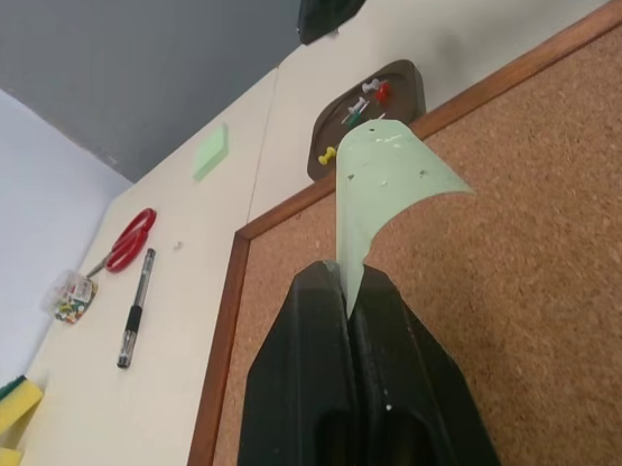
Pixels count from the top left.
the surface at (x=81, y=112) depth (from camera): 27.2 inches
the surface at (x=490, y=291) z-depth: 6.4 inches
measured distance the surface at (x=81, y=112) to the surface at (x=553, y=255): 28.6 inches
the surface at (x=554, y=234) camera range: 6.3 inches
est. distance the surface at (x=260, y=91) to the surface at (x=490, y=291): 17.3 inches
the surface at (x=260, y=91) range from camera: 21.1 inches
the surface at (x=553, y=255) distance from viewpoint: 6.1 inches
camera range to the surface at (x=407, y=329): 2.7 inches
